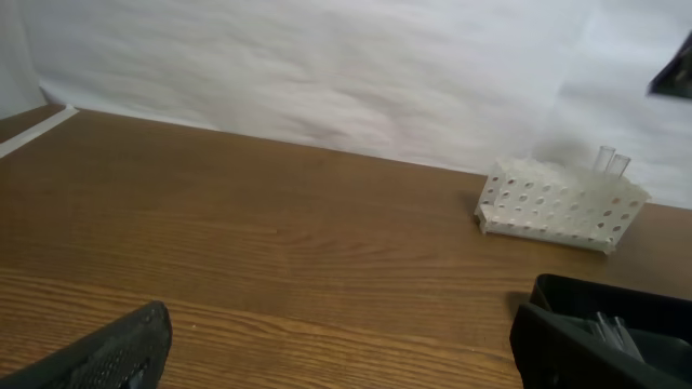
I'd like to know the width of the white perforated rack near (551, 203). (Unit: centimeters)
approx. 10.1 cm
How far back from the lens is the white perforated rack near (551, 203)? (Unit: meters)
approx. 0.448 m
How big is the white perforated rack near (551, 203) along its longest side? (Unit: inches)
approx. 7.4 in
